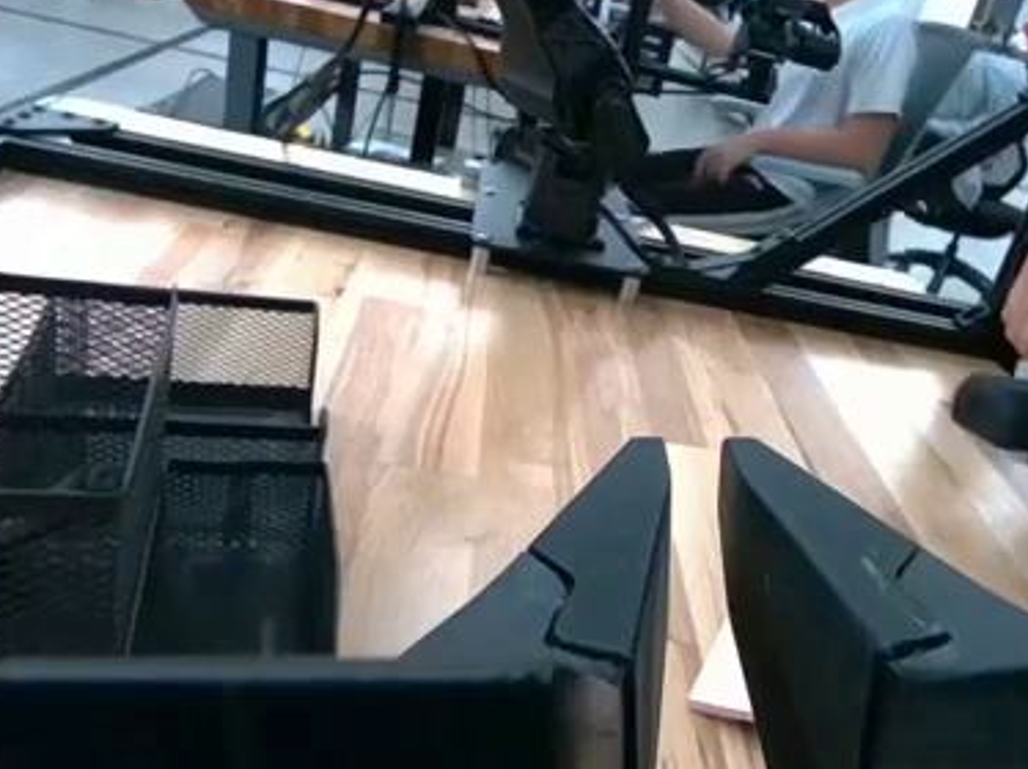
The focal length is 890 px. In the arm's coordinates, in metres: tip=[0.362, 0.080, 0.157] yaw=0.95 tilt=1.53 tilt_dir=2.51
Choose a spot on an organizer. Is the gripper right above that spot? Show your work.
Organizer: pixel (78, 501)
Spot straight below the gripper: below the image
Offset right in the image: about -0.117 m
Offset up in the image: about 0.074 m
Image right, in the arm's axes = (cos(yaw), sin(yaw)) = (cos(0.95), sin(0.95)) = (0.582, 0.813)
Image up, in the arm's axes = (-sin(yaw), cos(yaw)) = (-0.813, 0.582)
Move = offset right * image right + offset up * image up = -0.117 * (0.582, 0.813) + 0.074 * (-0.813, 0.582) = (-0.128, -0.052) m
New position = tip + move = (0.362, 0.080) + (-0.128, -0.052) = (0.234, 0.028) m
Length of the move = sqrt((-0.128)^2 + (-0.052)^2) = 0.138 m
Lined up (within 0.02 m)? 0.138 >= 0.02, so no
